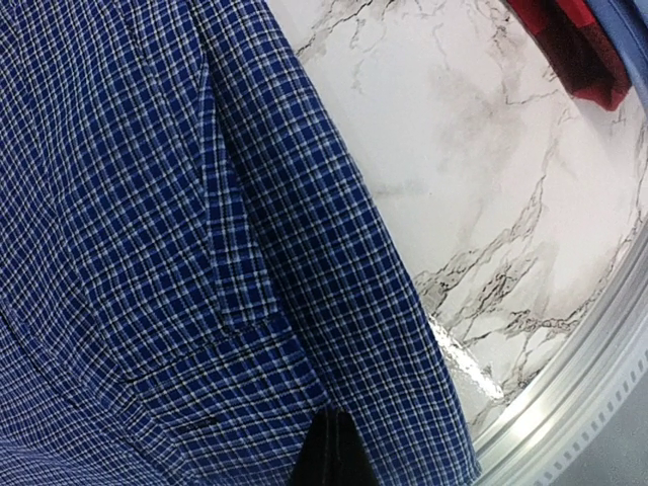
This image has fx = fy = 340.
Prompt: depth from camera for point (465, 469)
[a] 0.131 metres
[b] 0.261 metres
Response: a

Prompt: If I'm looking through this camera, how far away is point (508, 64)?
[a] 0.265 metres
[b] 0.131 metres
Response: b

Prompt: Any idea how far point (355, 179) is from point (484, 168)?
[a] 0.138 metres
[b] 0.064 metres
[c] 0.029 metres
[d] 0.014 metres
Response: b

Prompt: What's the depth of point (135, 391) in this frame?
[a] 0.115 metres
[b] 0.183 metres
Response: a

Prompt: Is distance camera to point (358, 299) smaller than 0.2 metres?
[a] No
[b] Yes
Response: b

